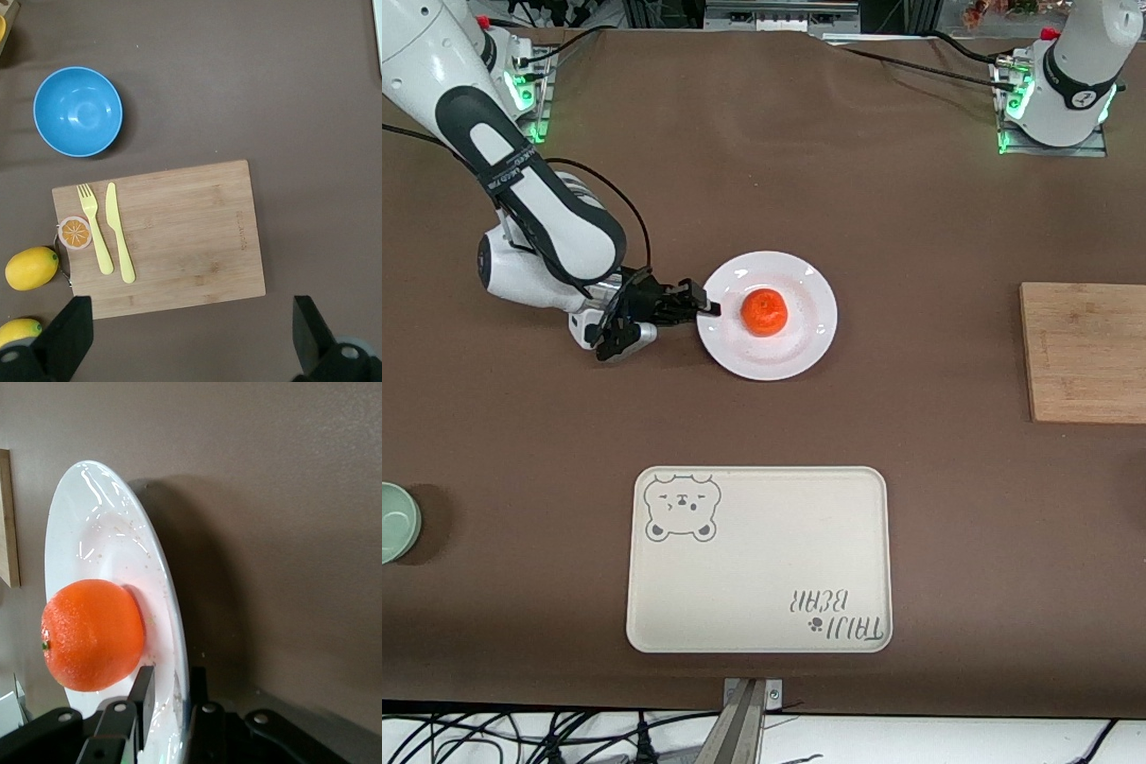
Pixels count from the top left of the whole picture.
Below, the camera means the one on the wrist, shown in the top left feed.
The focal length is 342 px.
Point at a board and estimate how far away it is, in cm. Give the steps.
Pixel: (187, 233)
Endpoints: (60, 256), (256, 227)
Size in the image = √((256 - 60)² + (256 - 227)²) = 198 px
Physical size ≈ 34.4 cm
Depth = focal length × physical size / size in the image = 342 × 34.4 / 198 = 59.4 cm
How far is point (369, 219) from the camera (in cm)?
58.3
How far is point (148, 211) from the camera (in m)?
0.566
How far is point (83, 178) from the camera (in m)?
0.576
